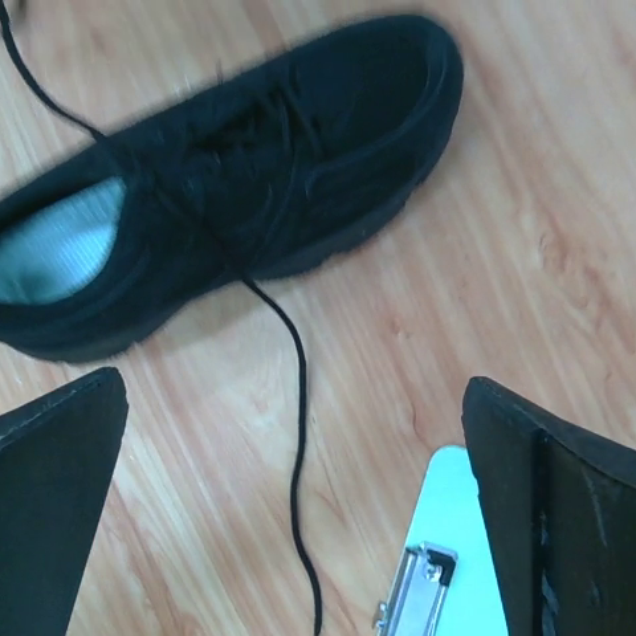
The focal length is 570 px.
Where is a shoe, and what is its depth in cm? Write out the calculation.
Location: (276, 166)
Endpoints: (161, 110), (237, 280)
Apparent size = sqrt((237 - 161)**2 + (280 - 110)**2) = 186 px
True size ~ 8.4 cm
Distance from the camera = focal length * true size / apparent size = 570 * 8.4 / 186 = 25.7 cm
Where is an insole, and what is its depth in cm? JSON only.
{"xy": [49, 255], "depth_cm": 28.3}
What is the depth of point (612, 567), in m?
0.072
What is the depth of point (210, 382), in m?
0.337
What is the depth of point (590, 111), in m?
0.317
